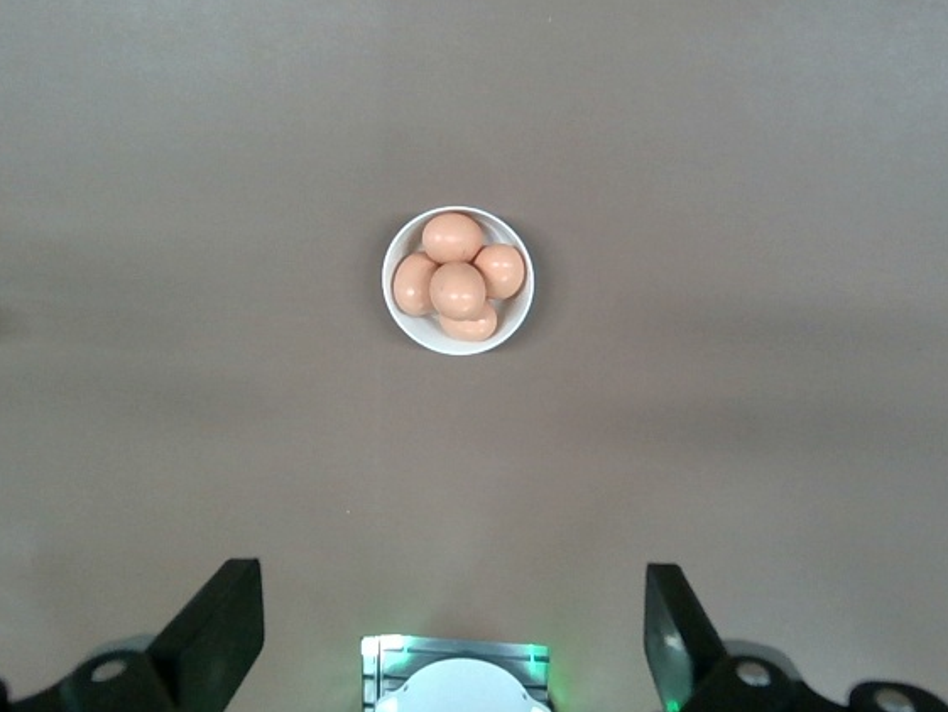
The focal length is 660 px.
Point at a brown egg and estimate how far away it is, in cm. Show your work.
Pixel: (452, 234)
Edges: (423, 238), (482, 238)
Size in pixels = 482 − 423 = 59 px
Actual size ≈ 4.6 cm
Depth = focal length × actual size / size in pixels = 660 × 4.6 / 59 = 51.5 cm
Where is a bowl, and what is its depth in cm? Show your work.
Pixel: (424, 328)
Edges: (382, 280), (533, 280)
Size in pixels = 533 − 382 = 151 px
Actual size ≈ 12.0 cm
Depth = focal length × actual size / size in pixels = 660 × 12.0 / 151 = 52.5 cm
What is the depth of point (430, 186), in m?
0.54
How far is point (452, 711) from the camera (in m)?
0.62
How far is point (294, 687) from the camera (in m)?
0.70
